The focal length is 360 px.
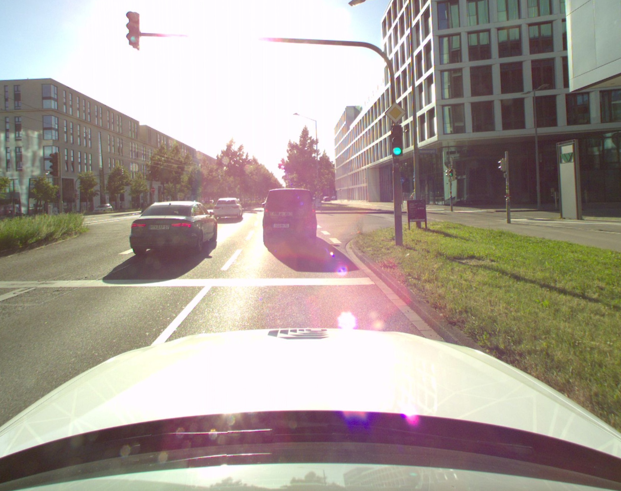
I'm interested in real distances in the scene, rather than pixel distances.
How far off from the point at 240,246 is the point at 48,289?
5.43 m

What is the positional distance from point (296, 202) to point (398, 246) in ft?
11.0

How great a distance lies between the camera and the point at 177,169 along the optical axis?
6372 centimetres

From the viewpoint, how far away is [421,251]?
8.20 metres

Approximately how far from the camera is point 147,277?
6.96m

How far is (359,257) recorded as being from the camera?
8.89 metres

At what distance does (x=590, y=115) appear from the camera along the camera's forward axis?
3251 cm

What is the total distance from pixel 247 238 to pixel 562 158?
17.6 m

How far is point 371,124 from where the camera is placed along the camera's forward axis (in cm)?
6218

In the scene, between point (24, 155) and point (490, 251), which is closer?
point (490, 251)

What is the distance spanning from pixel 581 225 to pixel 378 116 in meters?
46.2

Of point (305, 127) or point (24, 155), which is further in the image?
point (24, 155)

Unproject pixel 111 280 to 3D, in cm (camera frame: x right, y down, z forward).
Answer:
(-374, 63, 675)

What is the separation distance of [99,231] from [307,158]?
3758 centimetres

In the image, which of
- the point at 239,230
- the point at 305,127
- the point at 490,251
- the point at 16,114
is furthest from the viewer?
the point at 16,114

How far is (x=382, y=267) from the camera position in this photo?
7.18 metres

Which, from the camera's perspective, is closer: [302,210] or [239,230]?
[302,210]

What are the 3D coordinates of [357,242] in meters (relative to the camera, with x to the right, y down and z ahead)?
(1.29, -0.11, 10.40)

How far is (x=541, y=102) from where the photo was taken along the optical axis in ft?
108

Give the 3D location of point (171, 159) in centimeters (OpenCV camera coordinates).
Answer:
(-2430, -1461, 6047)

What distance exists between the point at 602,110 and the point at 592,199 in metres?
9.33

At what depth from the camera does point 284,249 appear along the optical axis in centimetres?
1041

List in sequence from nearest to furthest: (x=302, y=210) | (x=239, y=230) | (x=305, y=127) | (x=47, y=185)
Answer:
(x=302, y=210)
(x=239, y=230)
(x=47, y=185)
(x=305, y=127)
